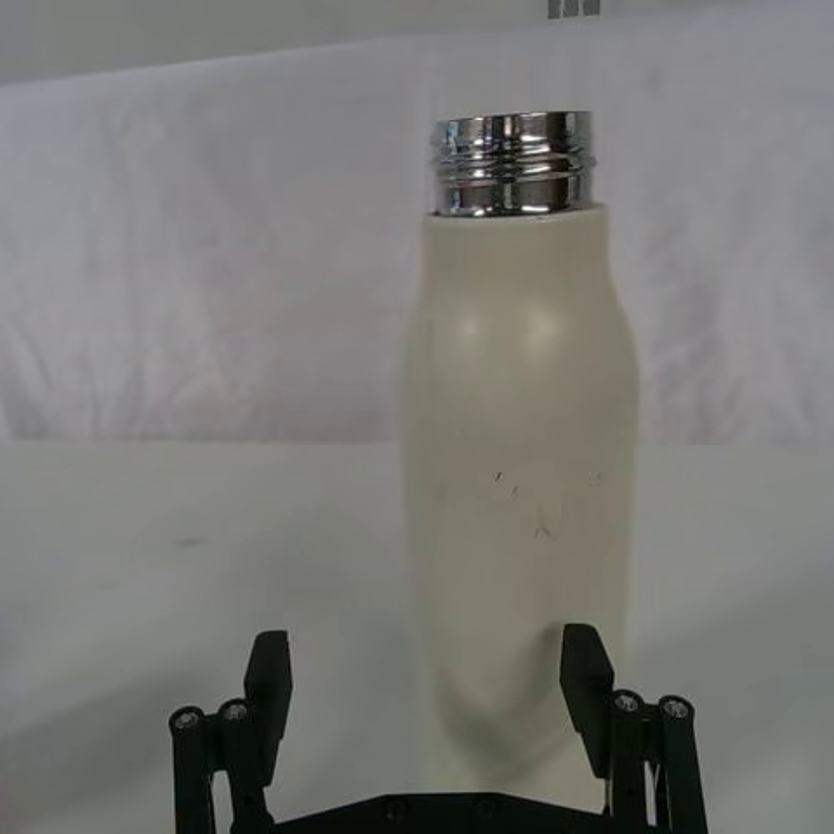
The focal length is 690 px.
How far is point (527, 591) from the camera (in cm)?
18.8
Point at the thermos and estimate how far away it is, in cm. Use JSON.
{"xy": [518, 471], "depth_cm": 17.5}
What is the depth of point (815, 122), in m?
0.482
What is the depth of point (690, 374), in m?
0.557
